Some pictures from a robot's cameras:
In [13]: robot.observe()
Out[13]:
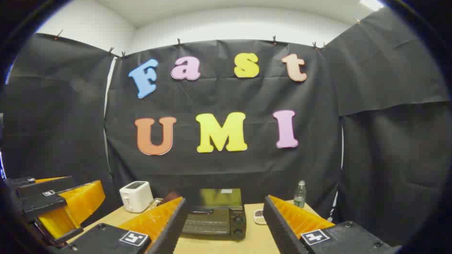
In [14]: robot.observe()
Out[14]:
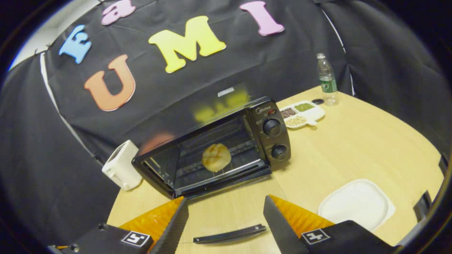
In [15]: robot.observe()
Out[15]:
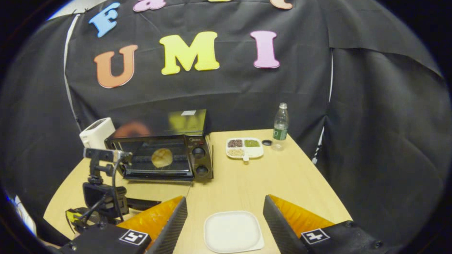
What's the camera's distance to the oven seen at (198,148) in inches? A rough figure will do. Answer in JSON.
{"result_in": 16}
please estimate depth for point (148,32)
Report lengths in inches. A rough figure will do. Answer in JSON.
{"result_in": 27}
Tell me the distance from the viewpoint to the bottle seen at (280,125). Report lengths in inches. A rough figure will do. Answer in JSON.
{"result_in": 23}
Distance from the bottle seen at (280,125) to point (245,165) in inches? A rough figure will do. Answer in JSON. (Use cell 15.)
{"result_in": 9}
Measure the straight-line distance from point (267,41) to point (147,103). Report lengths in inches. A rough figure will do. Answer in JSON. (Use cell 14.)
{"result_in": 29}
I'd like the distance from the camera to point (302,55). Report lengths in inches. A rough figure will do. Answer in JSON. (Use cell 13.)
{"result_in": 45}
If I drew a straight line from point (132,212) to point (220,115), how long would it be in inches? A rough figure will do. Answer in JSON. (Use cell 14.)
{"result_in": 19}
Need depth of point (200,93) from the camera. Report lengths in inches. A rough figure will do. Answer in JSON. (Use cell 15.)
{"result_in": 34}
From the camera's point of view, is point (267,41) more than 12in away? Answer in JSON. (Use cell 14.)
{"result": true}
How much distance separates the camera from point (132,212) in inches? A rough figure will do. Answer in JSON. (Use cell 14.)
{"result_in": 15}
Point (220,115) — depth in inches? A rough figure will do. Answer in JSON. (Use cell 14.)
{"result_in": 11}
